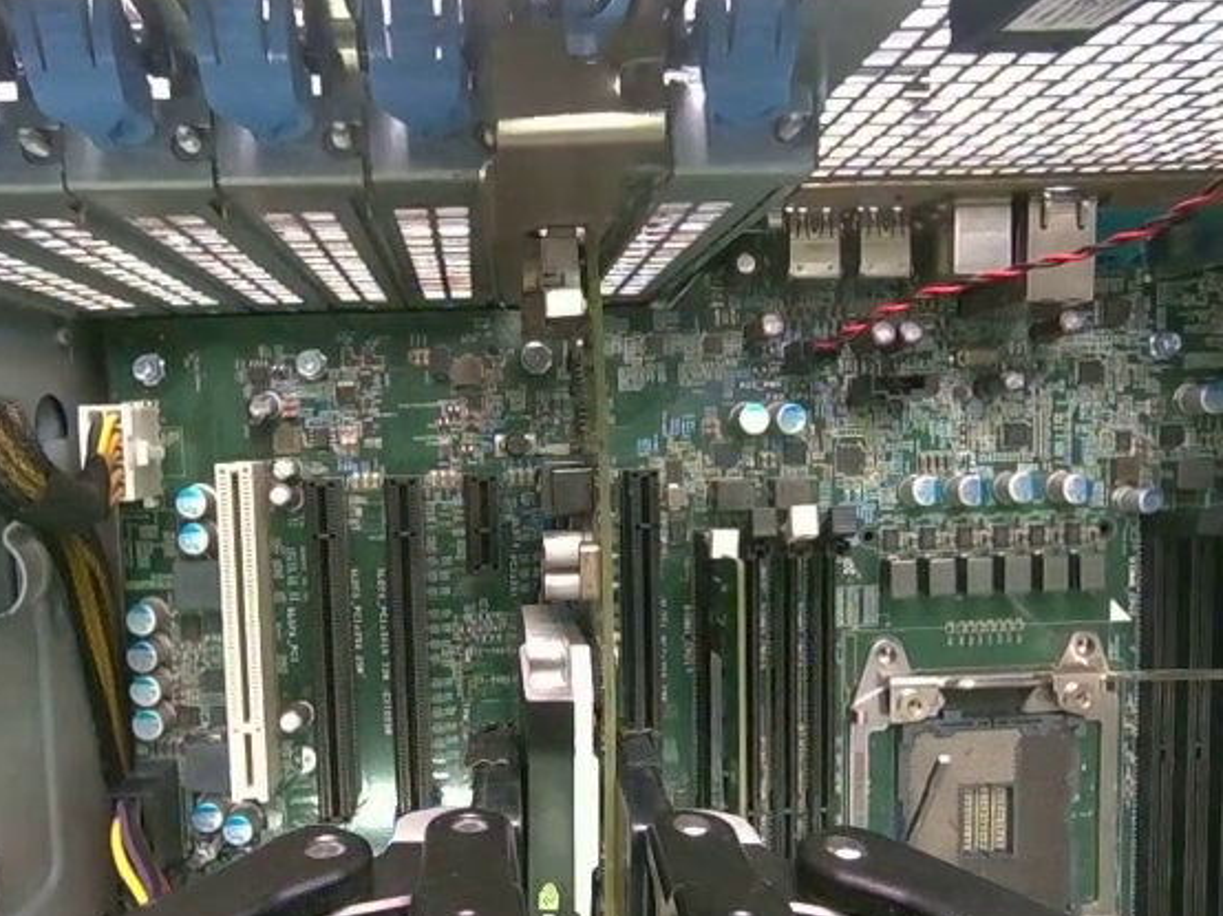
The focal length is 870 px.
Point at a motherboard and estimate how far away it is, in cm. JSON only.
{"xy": [877, 577], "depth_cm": 23.2}
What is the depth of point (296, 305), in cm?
21.5
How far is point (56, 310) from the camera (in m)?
0.201
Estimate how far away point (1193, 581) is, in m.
0.234
